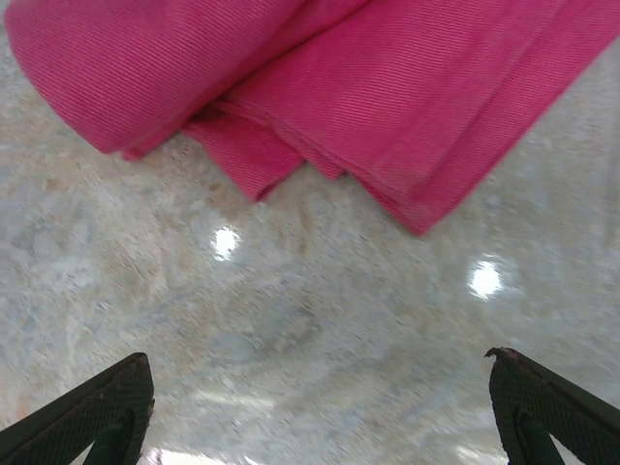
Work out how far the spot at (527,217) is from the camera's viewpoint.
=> The depth is 16.7 cm.
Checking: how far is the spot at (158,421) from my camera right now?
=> Roughly 17.2 cm.
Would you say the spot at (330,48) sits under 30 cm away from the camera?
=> Yep
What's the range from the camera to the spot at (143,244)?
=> It's about 19.0 cm away.
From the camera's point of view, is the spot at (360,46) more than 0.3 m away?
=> Nope
